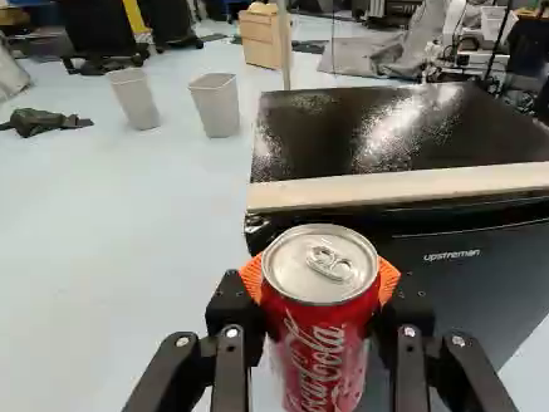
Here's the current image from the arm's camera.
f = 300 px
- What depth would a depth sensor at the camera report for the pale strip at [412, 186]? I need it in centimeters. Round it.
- Maybe 34 centimeters.
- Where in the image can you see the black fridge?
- [513, 284]
